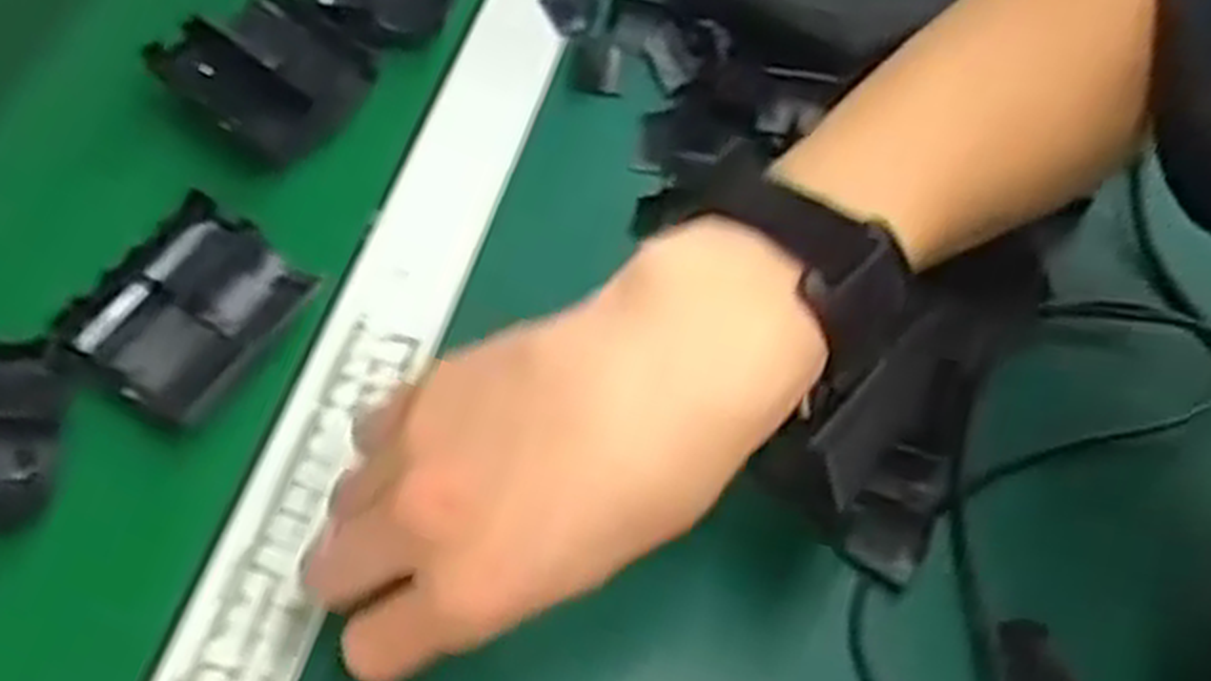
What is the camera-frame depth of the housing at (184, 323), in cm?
46.5
